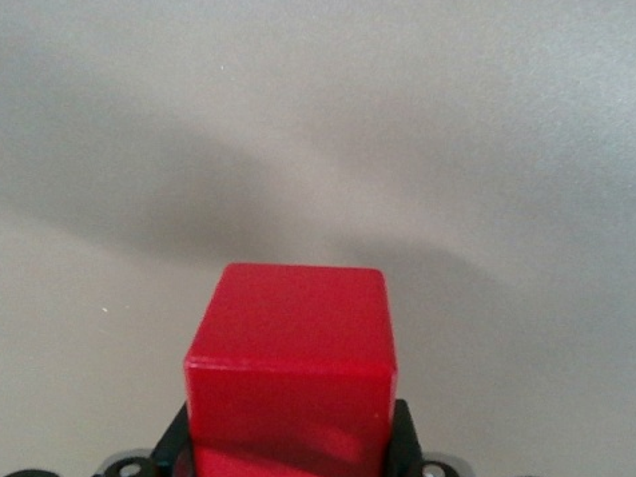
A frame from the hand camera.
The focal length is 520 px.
Q1. Measure the spot at pixel (278, 250) to the spot at pixel (79, 23), straight line. [cm]
A1. 12.8

Q2. I need to know: is the spot at pixel (263, 357) nearer the camera than the spot at pixel (278, 250) is? Write 1 for yes and 0 for no.
A2. 1

Q3. Depth reading at the spot at pixel (361, 124) (cm)?
A3. 22.2

Q4. Find the real distance, not the image one, between the spot at pixel (361, 124) and the spot at pixel (115, 279). [cm]
A4. 14.5

